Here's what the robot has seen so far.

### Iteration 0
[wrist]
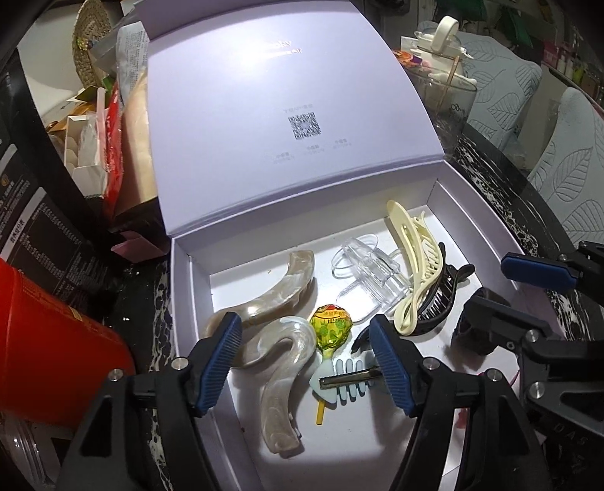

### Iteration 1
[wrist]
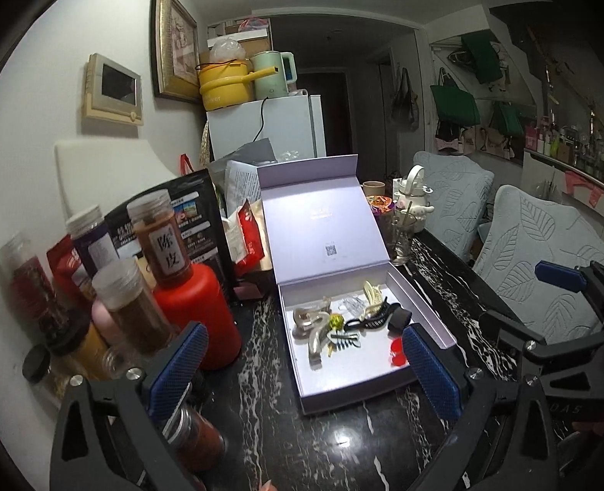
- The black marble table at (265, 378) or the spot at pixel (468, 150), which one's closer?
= black marble table at (265, 378)
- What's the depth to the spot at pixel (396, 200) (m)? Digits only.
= 0.584
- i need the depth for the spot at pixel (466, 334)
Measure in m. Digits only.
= 0.317
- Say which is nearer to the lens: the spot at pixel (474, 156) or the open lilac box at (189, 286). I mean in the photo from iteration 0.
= open lilac box at (189, 286)
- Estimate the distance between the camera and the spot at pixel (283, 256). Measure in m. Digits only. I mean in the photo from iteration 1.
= 0.439
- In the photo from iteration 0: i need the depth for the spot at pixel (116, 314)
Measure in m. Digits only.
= 0.176
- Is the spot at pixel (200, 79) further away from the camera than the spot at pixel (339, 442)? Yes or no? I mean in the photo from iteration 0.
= Yes
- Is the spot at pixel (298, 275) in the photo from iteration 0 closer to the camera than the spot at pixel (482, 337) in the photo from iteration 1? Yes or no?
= Yes
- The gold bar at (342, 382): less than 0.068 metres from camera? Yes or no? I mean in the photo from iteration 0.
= No
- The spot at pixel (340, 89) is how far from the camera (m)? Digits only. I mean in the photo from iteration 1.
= 3.195
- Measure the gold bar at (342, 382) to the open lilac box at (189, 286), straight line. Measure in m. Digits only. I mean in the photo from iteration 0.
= 0.115
